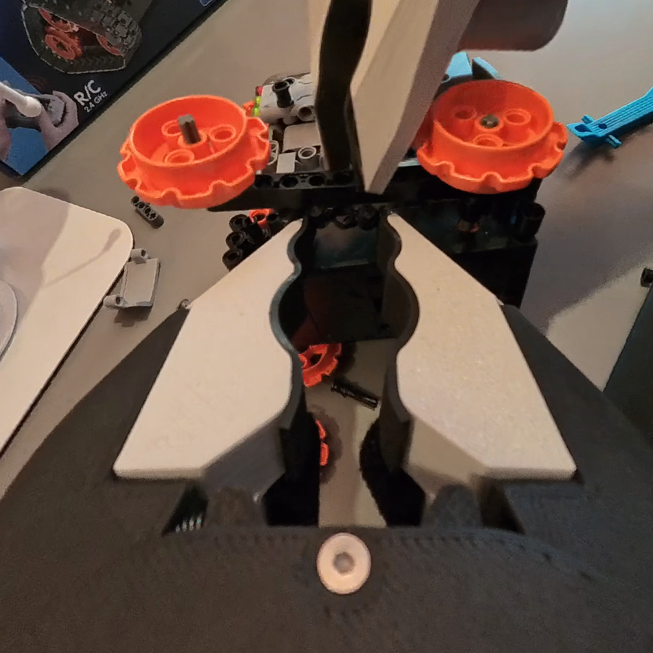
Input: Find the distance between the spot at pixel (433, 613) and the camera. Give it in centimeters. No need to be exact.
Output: 5
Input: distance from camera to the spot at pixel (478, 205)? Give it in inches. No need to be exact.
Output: 5
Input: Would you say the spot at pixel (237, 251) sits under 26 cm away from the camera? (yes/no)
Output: Yes.
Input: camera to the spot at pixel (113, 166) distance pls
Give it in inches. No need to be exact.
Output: 13
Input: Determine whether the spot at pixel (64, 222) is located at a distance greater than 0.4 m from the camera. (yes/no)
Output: No.
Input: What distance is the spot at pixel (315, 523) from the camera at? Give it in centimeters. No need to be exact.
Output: 21
